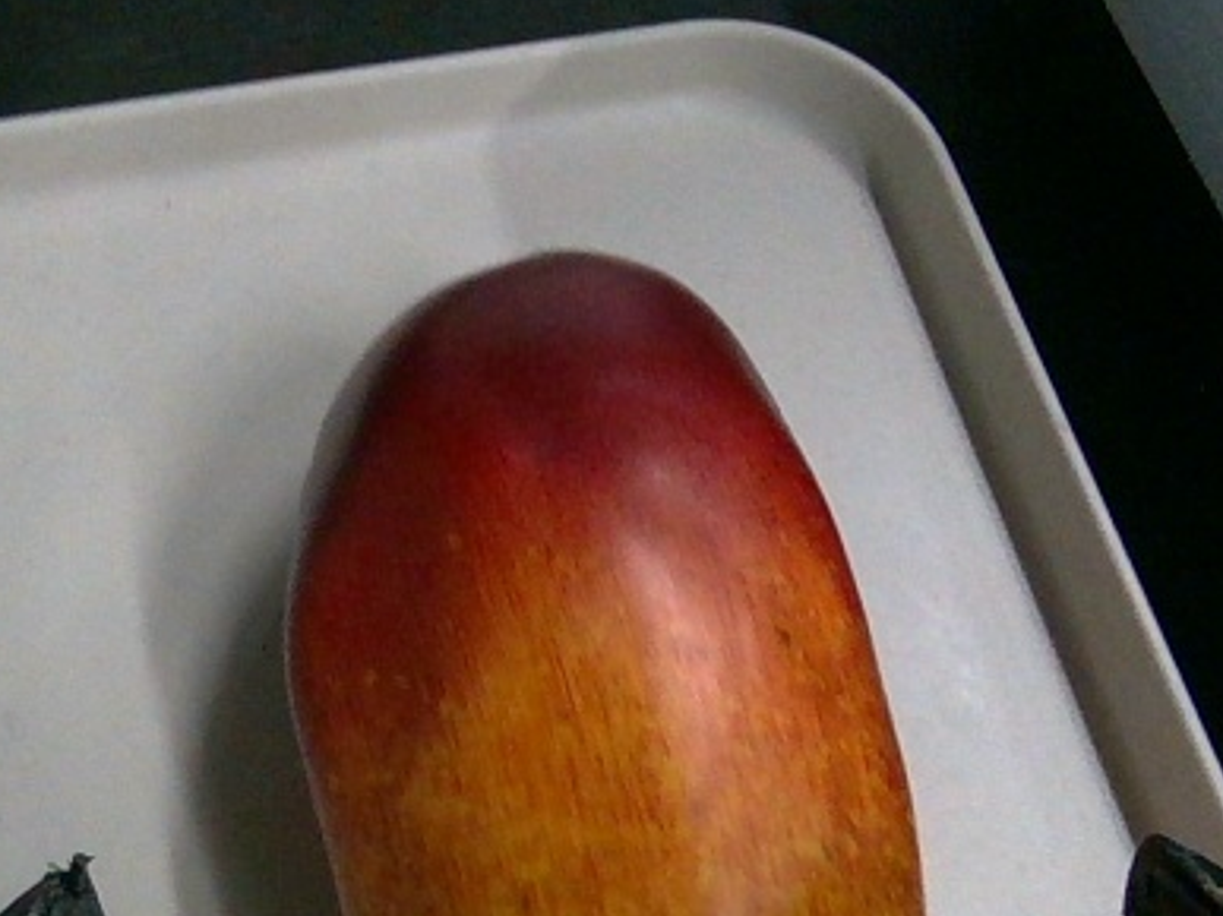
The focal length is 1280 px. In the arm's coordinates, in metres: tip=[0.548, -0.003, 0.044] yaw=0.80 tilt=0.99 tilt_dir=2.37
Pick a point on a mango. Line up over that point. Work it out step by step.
Mango: at (605, 756)
Spot straight below the gripper: (602, 902)
Offset right in the image: about 0.001 m
Offset up in the image: about 0.012 m
Image right, in the arm's axes = (cos(yaw), sin(yaw)) = (cos(0.80), sin(0.80)) = (0.697, 0.717)
Image up, in the arm's axes = (-sin(yaw), cos(yaw)) = (-0.717, 0.697)
Move = offset right * image right + offset up * image up = 0.001 * (0.697, 0.717) + 0.012 * (-0.717, 0.697) = (-0.008, 0.009) m
New position = tip + move = (0.548, -0.003) + (-0.008, 0.009) = (0.540, 0.006) m
Length of the move = sqrt((-0.008)^2 + 0.009^2) = 0.012 m
Lined up before the move (within 0.02 m)? 0.012 < 0.02, so yes
